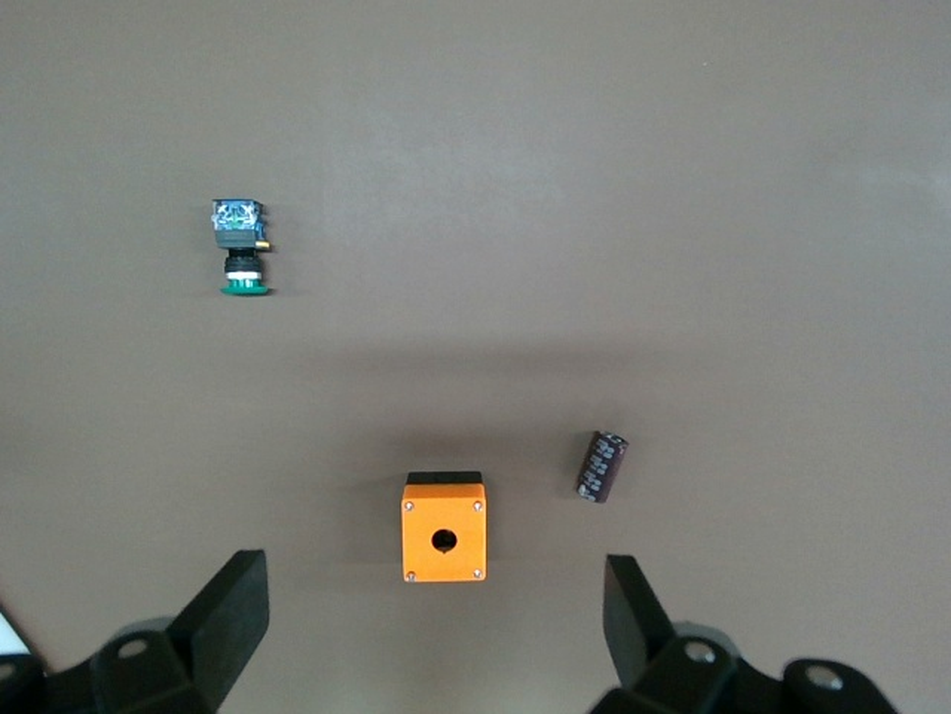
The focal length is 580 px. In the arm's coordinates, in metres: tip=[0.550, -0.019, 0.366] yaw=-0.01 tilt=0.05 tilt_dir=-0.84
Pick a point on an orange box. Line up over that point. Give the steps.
Orange box: at (443, 502)
Where the gripper would land: (449, 362)
Gap right in the picture ≈ -0.008 m
Gap up in the picture ≈ -0.110 m
Picture right, in the arm's axes = (cos(yaw), sin(yaw)) = (cos(-0.01), sin(-0.01)) = (1.000, -0.010)
Picture up, in the arm's axes = (-sin(yaw), cos(yaw)) = (0.010, 1.000)
Move = gap right × picture right + gap up × picture up = -0.008 × (1.000, -0.010) + (-0.110) × (0.010, 1.000) = (-0.009, -0.110) m
New position = tip + move = (0.550, -0.019) + (-0.009, -0.110) = (0.541, -0.129) m
Length of the move = √((-0.009)² + (-0.110)²) = 0.110 m
Already lined up (within 0.02 m)? 0.110 ≥ 0.02, so no
